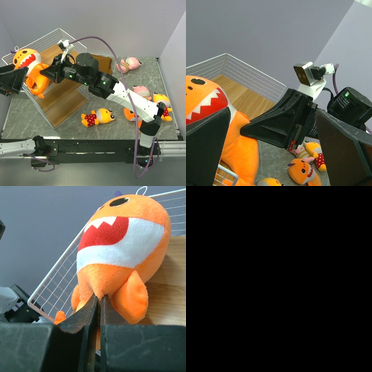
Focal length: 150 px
**Question:** What's the range from the camera to the big orange shark located at <122, 244> (cm)? Leave out the unit.
**Answer:** 14.3

**Question:** I need to line up with the big orange shark located at <122, 244>. How far sideways (cm)? Leave out the unit. Positive means right.
**Answer:** 2.1

